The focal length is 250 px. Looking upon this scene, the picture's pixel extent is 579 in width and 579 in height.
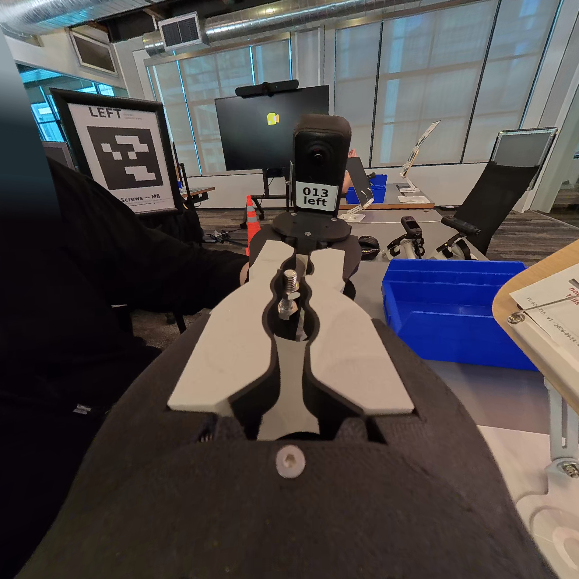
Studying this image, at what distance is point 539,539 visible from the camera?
209 mm

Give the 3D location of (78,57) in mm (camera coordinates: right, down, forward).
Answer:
(-3293, -3624, 3858)

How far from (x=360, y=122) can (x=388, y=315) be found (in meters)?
5.04

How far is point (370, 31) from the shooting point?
12.313ft

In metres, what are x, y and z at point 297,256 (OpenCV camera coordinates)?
(0.008, -0.030, 0.224)

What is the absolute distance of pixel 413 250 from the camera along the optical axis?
0.93 meters

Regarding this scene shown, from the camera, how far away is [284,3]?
3.33 meters

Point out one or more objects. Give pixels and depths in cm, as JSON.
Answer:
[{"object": "bolt", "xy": [290, 280], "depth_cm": 14.0}]

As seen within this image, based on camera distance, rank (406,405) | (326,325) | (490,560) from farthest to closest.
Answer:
(326,325) > (406,405) > (490,560)

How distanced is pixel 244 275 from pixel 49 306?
23.4 cm

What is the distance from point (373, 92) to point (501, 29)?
5.726ft

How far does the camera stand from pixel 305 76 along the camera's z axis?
411.9cm

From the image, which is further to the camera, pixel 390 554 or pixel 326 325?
pixel 326 325

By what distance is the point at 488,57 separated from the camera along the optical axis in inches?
141.54

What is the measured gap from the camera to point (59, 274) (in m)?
0.30

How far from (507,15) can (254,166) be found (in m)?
4.02

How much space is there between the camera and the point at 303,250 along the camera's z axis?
8.65 inches

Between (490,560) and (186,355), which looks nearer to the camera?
(490,560)
